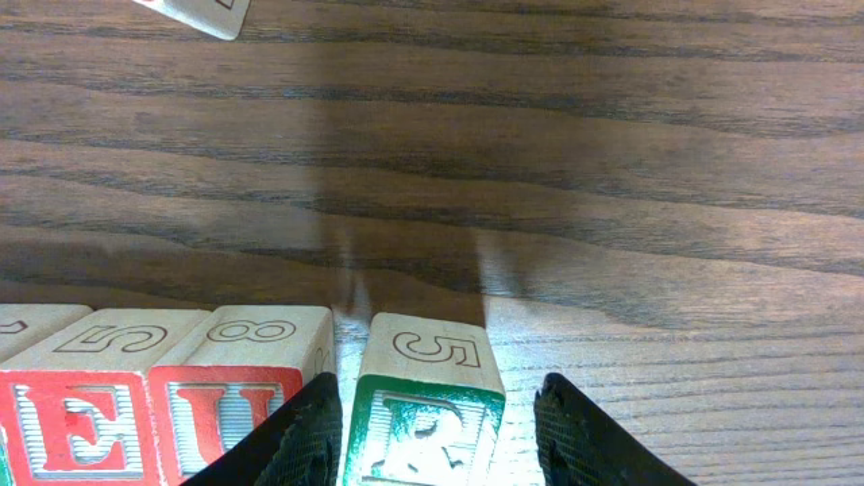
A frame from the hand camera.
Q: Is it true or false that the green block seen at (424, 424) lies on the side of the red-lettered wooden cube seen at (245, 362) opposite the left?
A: true
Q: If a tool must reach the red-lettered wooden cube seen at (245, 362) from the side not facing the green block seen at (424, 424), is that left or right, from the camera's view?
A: left
